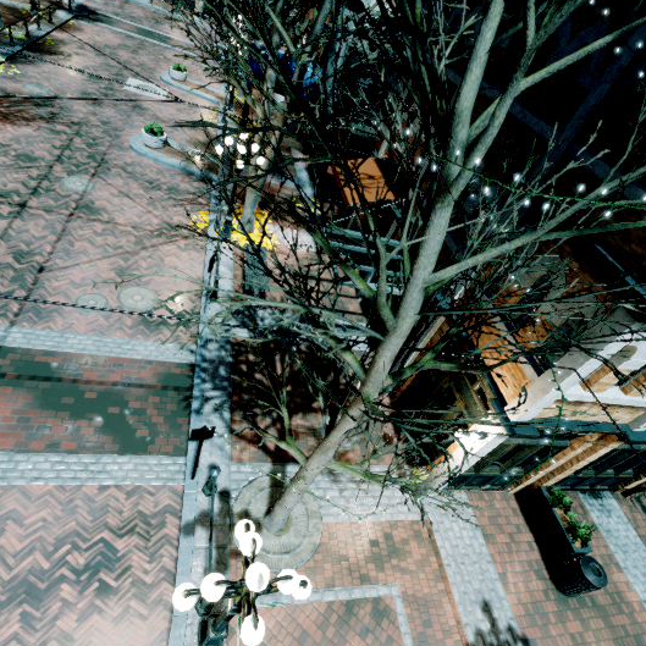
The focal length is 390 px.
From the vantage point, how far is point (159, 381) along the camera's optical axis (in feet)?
29.8

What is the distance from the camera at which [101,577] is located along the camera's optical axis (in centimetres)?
615

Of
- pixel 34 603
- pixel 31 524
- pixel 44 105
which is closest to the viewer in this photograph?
pixel 34 603

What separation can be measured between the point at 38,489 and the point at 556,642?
10426mm

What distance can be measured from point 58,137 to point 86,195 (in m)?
4.29

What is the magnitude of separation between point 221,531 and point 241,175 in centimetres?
1513

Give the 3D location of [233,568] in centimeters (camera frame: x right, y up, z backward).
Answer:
(-160, -441, -678)

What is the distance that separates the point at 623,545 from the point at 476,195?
959cm

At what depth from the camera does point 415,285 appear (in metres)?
3.74

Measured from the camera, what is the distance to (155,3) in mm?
37185

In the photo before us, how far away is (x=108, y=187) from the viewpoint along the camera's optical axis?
1403cm

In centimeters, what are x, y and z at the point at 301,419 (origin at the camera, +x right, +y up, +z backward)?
(-56, -239, -952)

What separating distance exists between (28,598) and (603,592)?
455 inches

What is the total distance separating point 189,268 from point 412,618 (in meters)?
10.7

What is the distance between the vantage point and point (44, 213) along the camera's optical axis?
12.0m

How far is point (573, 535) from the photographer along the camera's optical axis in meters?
8.51

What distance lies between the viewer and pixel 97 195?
1345 centimetres

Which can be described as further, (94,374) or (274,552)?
(94,374)

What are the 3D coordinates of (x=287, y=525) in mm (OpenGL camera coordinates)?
(-714, -4040, -7588)

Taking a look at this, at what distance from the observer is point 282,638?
6.30 m

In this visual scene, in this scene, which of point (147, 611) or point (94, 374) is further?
point (94, 374)

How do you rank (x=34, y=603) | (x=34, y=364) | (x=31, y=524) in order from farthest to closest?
(x=34, y=364) → (x=31, y=524) → (x=34, y=603)
